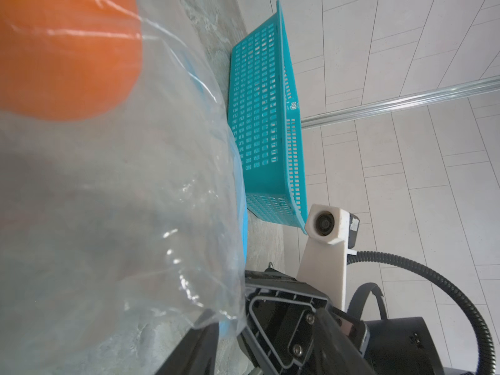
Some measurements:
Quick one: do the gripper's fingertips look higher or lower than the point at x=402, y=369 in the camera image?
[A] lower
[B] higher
[B] higher
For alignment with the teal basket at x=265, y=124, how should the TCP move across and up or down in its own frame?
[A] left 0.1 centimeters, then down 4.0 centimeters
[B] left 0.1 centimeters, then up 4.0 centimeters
[B] left 0.1 centimeters, then up 4.0 centimeters
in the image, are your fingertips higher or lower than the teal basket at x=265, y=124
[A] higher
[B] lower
[B] lower
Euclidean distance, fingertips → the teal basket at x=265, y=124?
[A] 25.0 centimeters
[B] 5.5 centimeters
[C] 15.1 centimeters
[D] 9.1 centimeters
[A] 25.0 centimeters
